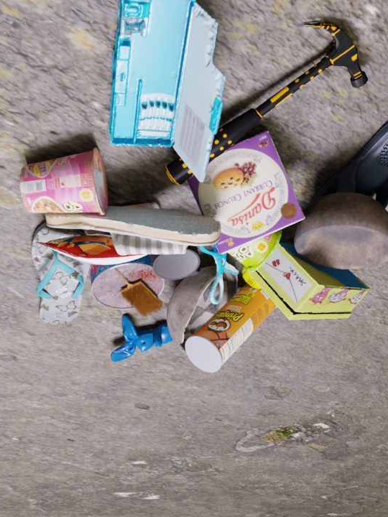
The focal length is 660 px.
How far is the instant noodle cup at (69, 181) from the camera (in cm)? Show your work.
Opposite edges: (19, 181), (105, 181)
True size across the view ~ 12.5 cm
Size in pixels = 105 - 19 = 86 px
Depth = focal length * true size / size in pixels = 660 * 12.5 / 86 = 95.9 cm
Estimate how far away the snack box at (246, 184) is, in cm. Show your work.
Opposite edges: (234, 145), (270, 233)
True size across the view ~ 14.7 cm
Size in pixels = sqrt((270 - 234)**2 + (233 - 145)**2) = 95 px
Depth = focal length * true size / size in pixels = 660 * 14.7 / 95 = 102.1 cm
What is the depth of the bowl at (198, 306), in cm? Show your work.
Opposite edges: (237, 275), (173, 341)
True size across the view ~ 16.8 cm
Size in pixels = sqrt((237 - 173)**2 + (341 - 275)**2) = 92 px
Depth = focal length * true size / size in pixels = 660 * 16.8 / 92 = 120.5 cm
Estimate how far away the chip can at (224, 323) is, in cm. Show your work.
Opposite edges: (260, 291), (194, 365)
True size across the view ~ 18.2 cm
Size in pixels = sqrt((260 - 194)**2 + (365 - 291)**2) = 99 px
Depth = focal length * true size / size in pixels = 660 * 18.2 / 99 = 121.3 cm
